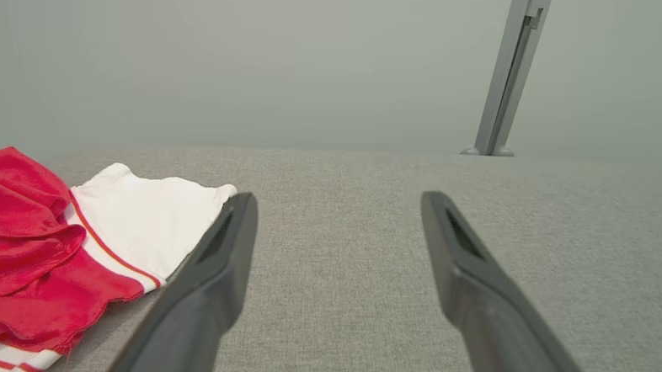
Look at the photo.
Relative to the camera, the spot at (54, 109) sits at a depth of 0.746 m.
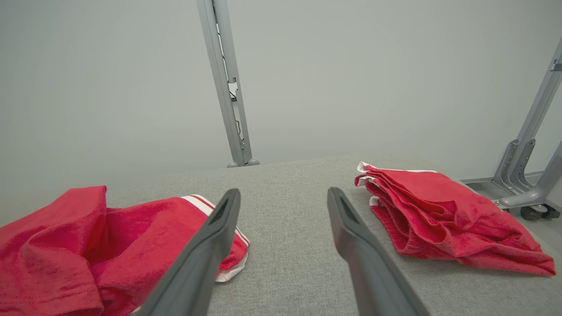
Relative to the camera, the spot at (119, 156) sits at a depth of 0.706 m.
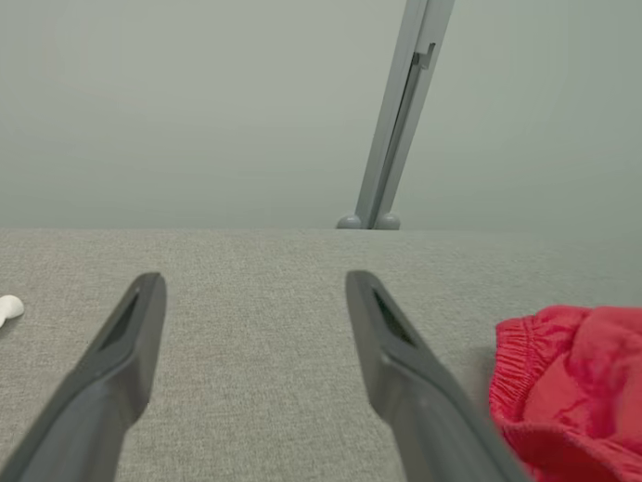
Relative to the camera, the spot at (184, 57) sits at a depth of 0.559 m.
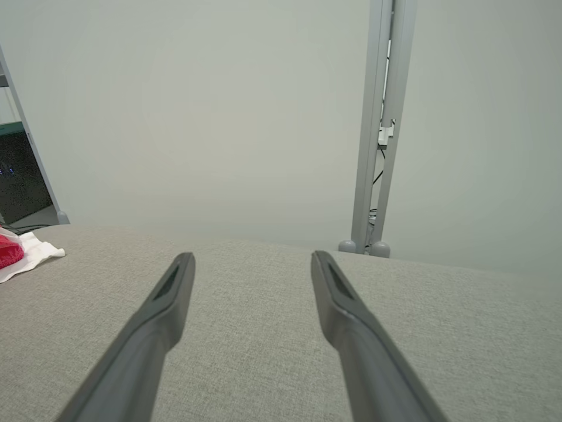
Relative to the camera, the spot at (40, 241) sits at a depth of 0.428 m.
